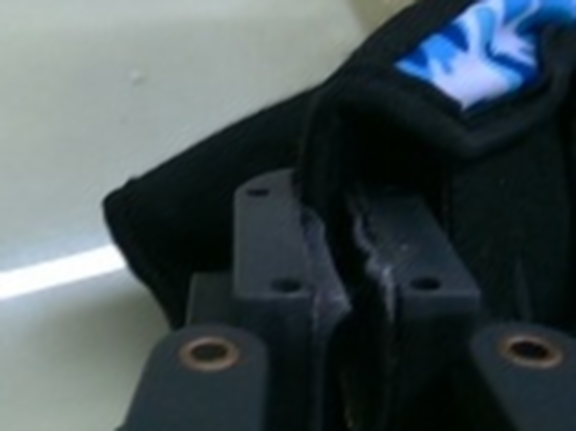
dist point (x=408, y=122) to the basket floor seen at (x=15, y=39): 14.2 centimetres
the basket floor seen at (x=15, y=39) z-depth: 20.2 centimetres
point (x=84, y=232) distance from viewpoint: 19.1 centimetres
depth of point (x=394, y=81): 10.0 centimetres
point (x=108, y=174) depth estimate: 20.1 centimetres
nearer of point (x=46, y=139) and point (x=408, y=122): Point (x=408, y=122)
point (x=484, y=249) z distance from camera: 11.1 centimetres
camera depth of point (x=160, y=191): 12.5 centimetres
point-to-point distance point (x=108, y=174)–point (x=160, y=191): 8.1 centimetres
